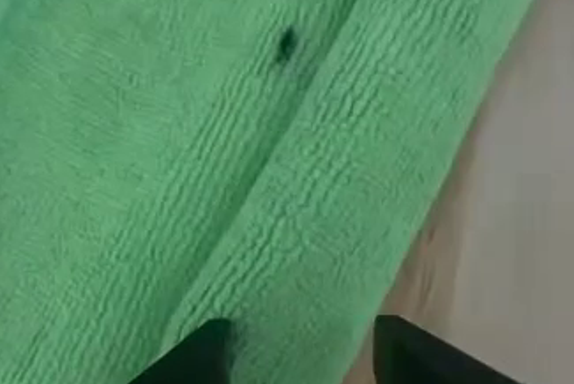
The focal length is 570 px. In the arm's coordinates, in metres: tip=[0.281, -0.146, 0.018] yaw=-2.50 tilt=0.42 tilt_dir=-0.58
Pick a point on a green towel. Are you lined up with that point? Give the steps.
Green towel: pixel (172, 172)
Spot straight below the gripper: (304, 330)
Gap right in the picture ~ -0.027 m
Gap up in the picture ~ 0.035 m
Picture right, in the arm's axes = (cos(yaw), sin(yaw)) = (cos(-2.50), sin(-2.50)) = (-0.801, -0.598)
Picture up, in the arm's axes = (-sin(yaw), cos(yaw)) = (0.598, -0.801)
Move = gap right * picture right + gap up * picture up = -0.027 * (-0.801, -0.598) + 0.035 * (0.598, -0.801) = (0.043, -0.012) m
New position = tip + move = (0.281, -0.146) + (0.043, -0.012) = (0.324, -0.158) m
Distance to move = sqrt(0.043**2 + (-0.012)**2) = 0.045 m
Lined up (within 0.02 m)? 0.045 >= 0.02, so no
